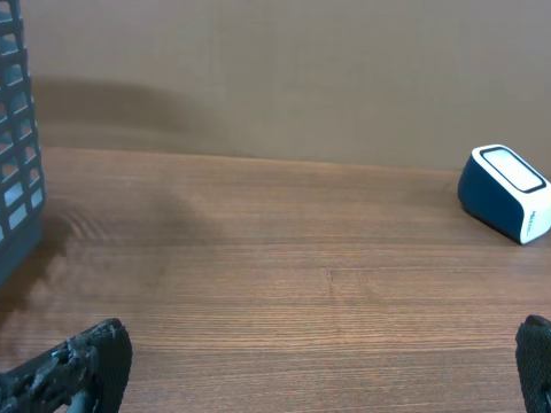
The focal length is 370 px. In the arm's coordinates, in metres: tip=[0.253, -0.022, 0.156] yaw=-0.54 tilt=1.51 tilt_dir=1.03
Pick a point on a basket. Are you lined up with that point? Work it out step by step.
Basket: pixel (0, 191)
Where the gripper would land if it went straight down: below the picture
Gap right in the picture ~ -0.254 m
Gap up in the picture ~ 0.199 m
Picture right, in the arm's axes = (cos(yaw), sin(yaw)) = (cos(-0.54), sin(-0.54)) = (0.858, -0.514)
Picture up, in the arm's axes = (-sin(yaw), cos(yaw)) = (0.514, 0.858)
Move = gap right * picture right + gap up * picture up = -0.254 * (0.858, -0.514) + 0.199 * (0.514, 0.858) = (-0.116, 0.301) m
Target = tip + move = (0.253, -0.022) + (-0.116, 0.301) = (0.137, 0.279) m
Length of the move = sqrt((-0.116)**2 + 0.301**2) = 0.323 m
Lined up (within 0.02 m)? 0.323 >= 0.02, so no
